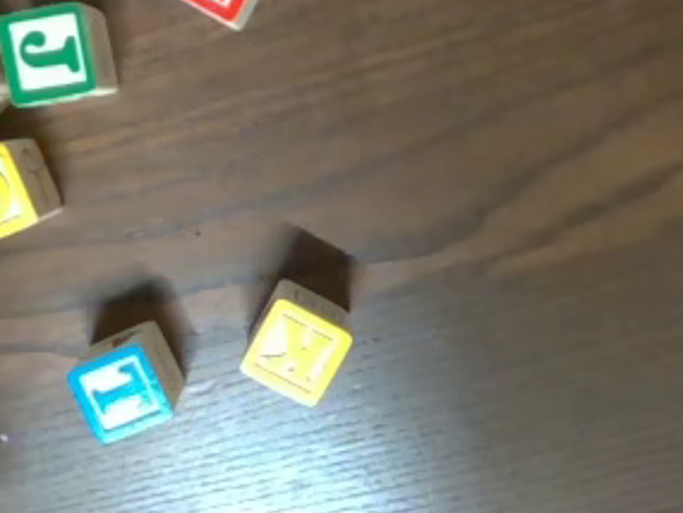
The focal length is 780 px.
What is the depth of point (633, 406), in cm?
30.1
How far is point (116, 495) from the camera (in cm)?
31.9
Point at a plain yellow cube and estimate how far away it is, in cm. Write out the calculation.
Position in the image: (303, 343)
Edge pixels: (260, 324), (341, 365)
Apparent size = √((341 − 260)² + (365 − 324)²) = 91 px
True size ≈ 3.2 cm
Depth = focal length × true size / apparent size = 780 × 3.2 / 91 = 27.4 cm
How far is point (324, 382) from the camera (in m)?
0.274
